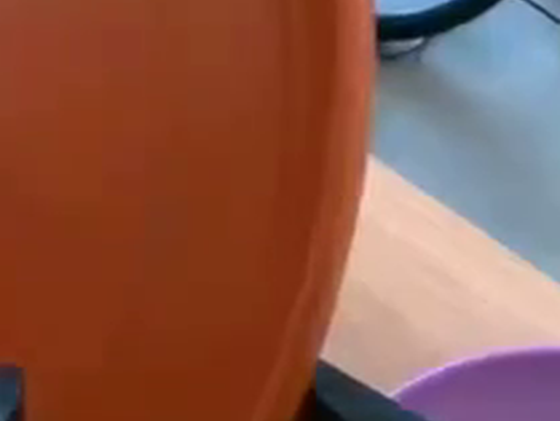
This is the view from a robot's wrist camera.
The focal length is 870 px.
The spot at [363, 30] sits 9.5 centimetres from the camera.
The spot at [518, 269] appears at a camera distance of 35.2 centimetres.
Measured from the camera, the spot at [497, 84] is 165.6 centimetres away.
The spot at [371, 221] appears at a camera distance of 35.5 centimetres.
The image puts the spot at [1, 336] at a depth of 15.0 centimetres.
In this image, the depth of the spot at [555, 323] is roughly 34.2 centimetres.
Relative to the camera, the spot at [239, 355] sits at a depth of 11.7 centimetres.
